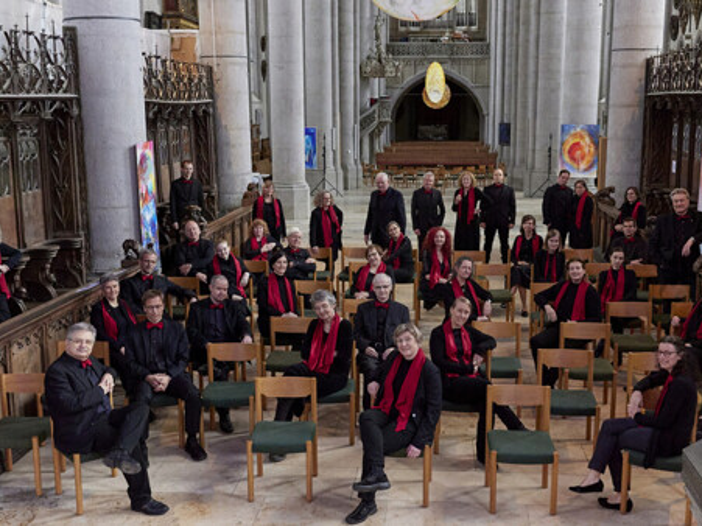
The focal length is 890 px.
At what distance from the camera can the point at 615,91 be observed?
1665 centimetres

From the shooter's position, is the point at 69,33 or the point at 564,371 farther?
the point at 69,33

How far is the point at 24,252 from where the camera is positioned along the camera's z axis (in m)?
11.1

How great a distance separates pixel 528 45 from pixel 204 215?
64.0 ft

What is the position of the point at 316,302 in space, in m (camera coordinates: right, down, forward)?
(-0.30, 0.35, 7.92)

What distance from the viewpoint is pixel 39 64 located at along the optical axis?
35.0 ft

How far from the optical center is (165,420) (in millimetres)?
8625

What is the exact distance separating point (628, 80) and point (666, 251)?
20.2 feet

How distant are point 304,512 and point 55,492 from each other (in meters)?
1.99

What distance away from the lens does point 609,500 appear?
21.7 ft

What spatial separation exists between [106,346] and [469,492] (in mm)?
3476

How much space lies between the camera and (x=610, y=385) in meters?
9.01

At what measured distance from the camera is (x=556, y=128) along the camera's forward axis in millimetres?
26614

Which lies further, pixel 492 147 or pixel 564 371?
pixel 492 147

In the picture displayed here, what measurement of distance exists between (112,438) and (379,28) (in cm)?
3868

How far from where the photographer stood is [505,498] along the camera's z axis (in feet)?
22.4

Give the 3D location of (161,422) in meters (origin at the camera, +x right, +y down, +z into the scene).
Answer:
(-1.82, 1.53, 8.58)

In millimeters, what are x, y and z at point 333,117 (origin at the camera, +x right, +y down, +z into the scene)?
(-551, -4686, 28737)

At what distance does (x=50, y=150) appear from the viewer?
11.7 metres

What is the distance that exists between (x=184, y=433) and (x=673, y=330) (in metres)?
4.93

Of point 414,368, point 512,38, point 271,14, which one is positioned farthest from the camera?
point 512,38

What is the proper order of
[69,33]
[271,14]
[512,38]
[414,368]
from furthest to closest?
[512,38] → [271,14] → [69,33] → [414,368]

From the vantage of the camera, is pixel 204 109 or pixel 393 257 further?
pixel 204 109
